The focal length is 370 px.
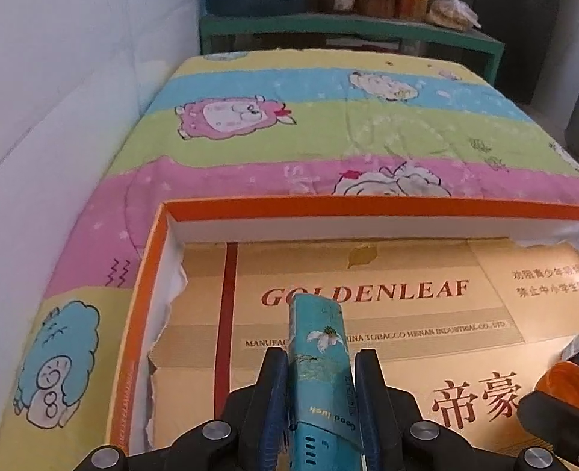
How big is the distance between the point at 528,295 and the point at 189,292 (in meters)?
0.20

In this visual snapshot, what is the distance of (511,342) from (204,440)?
162 millimetres

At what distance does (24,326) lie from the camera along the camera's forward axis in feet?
0.57

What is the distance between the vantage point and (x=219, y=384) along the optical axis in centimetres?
14.8

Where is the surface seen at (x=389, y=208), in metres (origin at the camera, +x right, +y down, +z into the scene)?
(0.057, -0.016, 0.209)

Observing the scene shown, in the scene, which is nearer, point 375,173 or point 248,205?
point 248,205

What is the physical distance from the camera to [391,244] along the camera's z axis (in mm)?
218

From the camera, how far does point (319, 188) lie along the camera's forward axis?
0.865 ft

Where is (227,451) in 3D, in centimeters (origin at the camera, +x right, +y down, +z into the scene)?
(-1.5, 4.8, 7.3)

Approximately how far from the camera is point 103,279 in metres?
0.20

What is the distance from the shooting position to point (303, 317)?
5.43 inches

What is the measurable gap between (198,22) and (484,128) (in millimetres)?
695

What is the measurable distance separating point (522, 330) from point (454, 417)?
0.07m

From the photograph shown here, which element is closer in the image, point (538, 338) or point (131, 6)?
point (538, 338)

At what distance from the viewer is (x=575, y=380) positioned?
115 millimetres

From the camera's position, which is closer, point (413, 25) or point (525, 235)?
point (525, 235)

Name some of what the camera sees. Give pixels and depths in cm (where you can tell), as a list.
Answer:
- orange cap [569,385]: 11.5 cm
- white wall [0,90]
- orange-rimmed box [373,206]: 20.8 cm
- teal lighter [319,380]: 11.5 cm
- cartoon-sheep quilt [362,132]: 33.7 cm

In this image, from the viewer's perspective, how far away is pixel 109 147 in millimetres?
320
